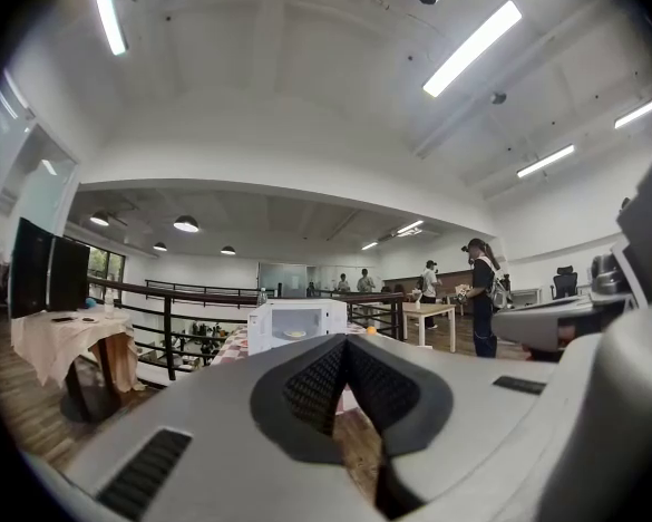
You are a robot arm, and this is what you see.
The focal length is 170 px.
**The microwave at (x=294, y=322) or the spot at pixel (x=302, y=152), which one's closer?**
the microwave at (x=294, y=322)

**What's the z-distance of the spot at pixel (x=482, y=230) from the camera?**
about 2.86 m

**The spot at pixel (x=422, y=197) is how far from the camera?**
about 2.35 m

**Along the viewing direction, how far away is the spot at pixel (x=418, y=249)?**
about 5.24 m

